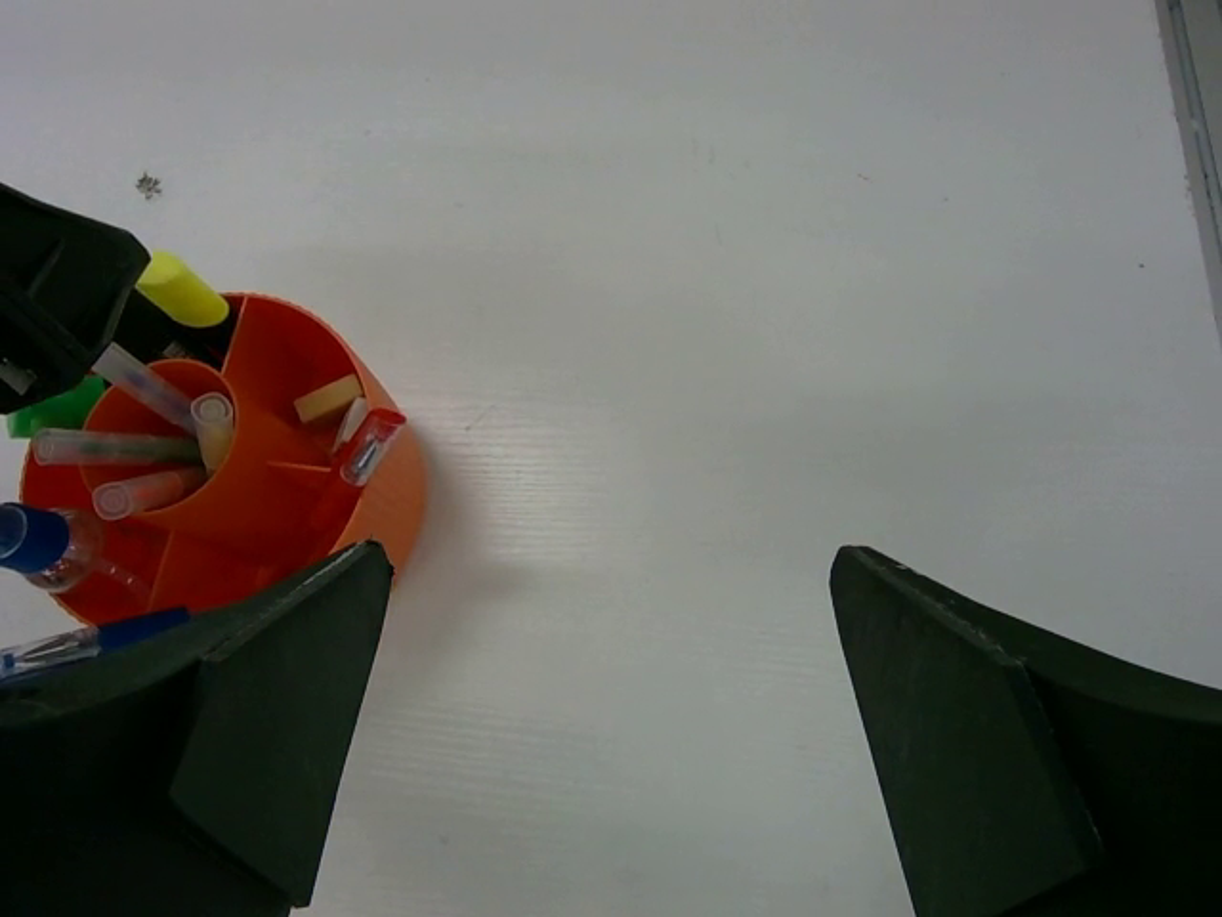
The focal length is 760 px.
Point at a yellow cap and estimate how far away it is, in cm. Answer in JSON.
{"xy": [167, 281], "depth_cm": 27.9}
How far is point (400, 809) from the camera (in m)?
0.337
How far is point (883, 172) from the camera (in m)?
0.425
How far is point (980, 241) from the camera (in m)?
0.406
